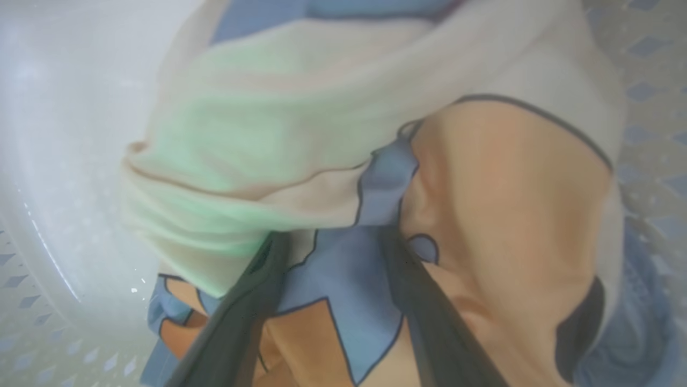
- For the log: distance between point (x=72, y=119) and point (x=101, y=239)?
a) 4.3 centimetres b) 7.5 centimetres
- b) 7.5 centimetres
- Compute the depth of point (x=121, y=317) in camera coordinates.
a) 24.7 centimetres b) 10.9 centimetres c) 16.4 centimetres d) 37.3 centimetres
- c) 16.4 centimetres
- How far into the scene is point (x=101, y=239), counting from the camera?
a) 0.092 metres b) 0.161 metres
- b) 0.161 metres
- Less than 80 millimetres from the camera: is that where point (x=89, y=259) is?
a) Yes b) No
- b) No
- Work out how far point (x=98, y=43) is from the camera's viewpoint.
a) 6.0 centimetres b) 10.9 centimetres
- b) 10.9 centimetres
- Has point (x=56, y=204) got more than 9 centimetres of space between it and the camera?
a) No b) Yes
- b) Yes
